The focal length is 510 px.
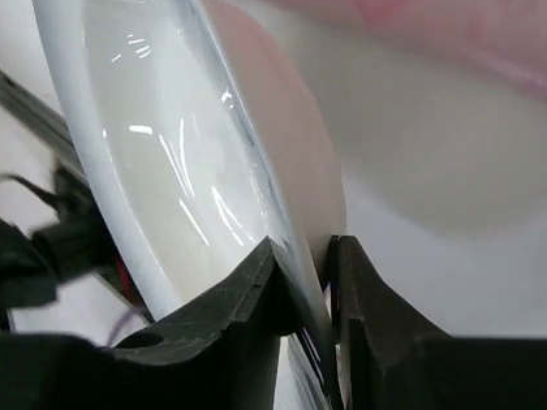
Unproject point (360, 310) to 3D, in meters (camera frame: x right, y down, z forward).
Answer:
(0.015, 0.018, 0.090)

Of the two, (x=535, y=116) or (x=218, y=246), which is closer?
(x=535, y=116)

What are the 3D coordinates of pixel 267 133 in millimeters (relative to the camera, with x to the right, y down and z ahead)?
(-1, -16, 115)

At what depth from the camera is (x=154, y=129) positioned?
9.14 inches

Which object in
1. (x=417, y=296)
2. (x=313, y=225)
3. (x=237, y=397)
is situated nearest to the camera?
(x=237, y=397)

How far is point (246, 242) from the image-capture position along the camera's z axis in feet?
0.727

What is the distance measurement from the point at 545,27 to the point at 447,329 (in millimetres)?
168

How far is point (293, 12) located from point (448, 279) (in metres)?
0.169

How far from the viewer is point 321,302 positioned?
11.3cm

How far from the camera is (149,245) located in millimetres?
247

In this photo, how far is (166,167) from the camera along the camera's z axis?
0.787 feet

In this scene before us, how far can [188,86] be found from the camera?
0.202 m

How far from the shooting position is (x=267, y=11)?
0.964ft

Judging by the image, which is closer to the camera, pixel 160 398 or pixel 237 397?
pixel 160 398

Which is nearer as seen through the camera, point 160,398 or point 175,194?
point 160,398

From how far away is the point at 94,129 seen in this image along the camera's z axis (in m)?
0.238

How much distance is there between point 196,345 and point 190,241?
0.173 metres

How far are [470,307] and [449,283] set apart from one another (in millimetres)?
17

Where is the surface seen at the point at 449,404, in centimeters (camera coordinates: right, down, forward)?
(1.1, 1.2, 3.0)

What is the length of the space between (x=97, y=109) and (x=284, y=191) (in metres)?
0.146

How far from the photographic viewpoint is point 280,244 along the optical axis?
0.117 meters

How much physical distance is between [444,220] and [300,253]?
165 millimetres

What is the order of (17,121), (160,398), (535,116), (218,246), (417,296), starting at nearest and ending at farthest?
(160,398), (535,116), (218,246), (417,296), (17,121)
